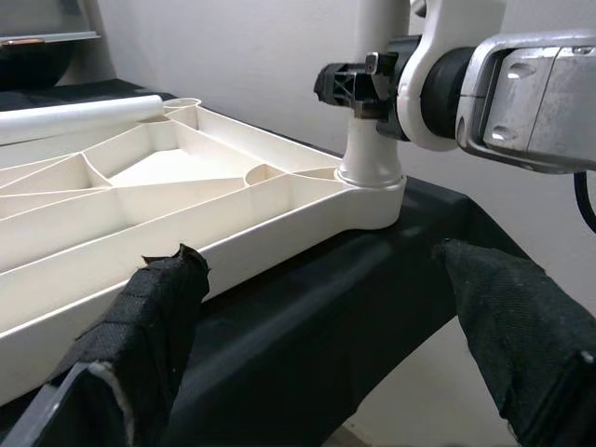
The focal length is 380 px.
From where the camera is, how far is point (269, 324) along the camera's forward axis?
0.748 ft

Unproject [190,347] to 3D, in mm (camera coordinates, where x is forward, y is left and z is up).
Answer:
(90, 26, -30)

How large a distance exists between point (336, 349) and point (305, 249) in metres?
0.07

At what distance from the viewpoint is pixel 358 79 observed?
0.24 m

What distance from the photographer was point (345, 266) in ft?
0.91

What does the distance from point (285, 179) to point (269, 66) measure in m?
0.38

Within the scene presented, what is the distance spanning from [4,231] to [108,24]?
0.86 meters

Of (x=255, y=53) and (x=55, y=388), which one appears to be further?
(x=255, y=53)

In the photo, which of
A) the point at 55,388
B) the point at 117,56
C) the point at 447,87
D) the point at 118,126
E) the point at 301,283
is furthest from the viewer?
the point at 117,56

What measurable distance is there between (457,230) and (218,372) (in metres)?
0.26

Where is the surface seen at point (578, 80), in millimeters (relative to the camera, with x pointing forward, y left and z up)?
(118, -88, 45)

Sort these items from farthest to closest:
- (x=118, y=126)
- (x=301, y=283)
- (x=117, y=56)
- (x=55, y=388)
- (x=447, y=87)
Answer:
(x=117, y=56) → (x=118, y=126) → (x=301, y=283) → (x=447, y=87) → (x=55, y=388)

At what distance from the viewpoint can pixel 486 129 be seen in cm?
15.2

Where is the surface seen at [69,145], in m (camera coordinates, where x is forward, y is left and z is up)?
(0.436, 0.268, 0.090)

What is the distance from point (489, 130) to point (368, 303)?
0.16 metres

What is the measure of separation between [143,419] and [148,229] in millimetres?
180

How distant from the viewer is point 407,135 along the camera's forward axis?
0.720ft

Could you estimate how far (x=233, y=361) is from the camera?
0.21m

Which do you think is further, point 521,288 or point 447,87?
point 447,87

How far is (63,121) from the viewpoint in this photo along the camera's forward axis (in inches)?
17.15

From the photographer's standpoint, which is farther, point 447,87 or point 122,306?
point 447,87

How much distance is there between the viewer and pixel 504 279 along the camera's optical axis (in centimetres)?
7.7

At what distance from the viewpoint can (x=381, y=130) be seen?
262 mm
